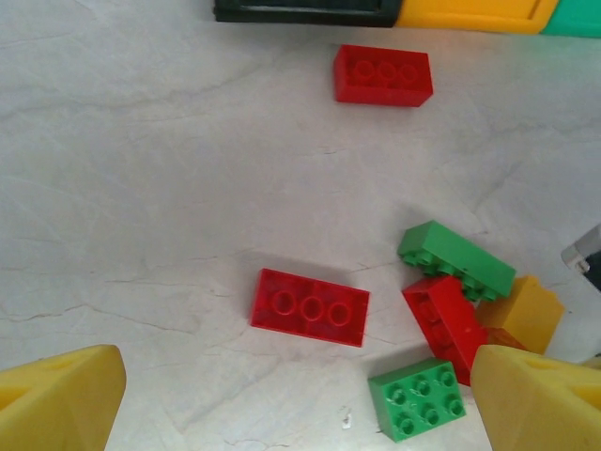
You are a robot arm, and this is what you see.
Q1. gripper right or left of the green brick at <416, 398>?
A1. left

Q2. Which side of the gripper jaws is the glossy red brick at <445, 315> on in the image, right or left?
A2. right

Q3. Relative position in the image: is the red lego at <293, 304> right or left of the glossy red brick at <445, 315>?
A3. left

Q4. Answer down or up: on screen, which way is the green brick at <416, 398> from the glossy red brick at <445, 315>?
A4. down

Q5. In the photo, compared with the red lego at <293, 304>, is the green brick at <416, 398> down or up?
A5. down

